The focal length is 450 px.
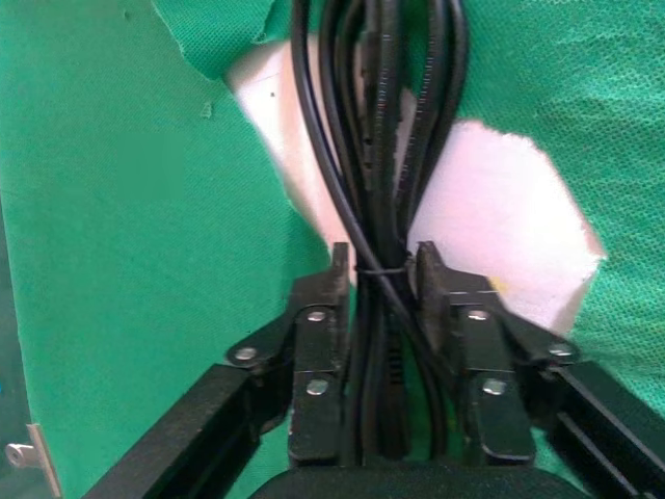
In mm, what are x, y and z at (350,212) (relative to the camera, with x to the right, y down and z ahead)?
(6, -12, 150)

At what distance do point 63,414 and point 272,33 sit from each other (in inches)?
13.84

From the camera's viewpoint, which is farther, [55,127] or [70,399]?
[70,399]

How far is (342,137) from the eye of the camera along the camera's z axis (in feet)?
0.496

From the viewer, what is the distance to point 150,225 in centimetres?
24.6

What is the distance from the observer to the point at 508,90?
0.134 meters

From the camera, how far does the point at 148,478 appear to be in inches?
3.05

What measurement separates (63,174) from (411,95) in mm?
224

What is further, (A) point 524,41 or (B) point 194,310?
(B) point 194,310

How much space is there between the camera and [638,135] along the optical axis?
4.70 inches

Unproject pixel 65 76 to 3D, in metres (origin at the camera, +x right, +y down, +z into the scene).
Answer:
(-0.141, -0.092, 0.249)

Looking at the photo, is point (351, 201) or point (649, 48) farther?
point (351, 201)

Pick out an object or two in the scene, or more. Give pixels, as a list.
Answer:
- power cord (375, 134)

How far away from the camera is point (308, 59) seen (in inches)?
6.22

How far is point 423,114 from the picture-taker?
0.139m

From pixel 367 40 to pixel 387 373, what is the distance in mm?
110

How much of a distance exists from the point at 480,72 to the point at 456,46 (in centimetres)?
1.2

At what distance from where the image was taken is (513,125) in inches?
5.35
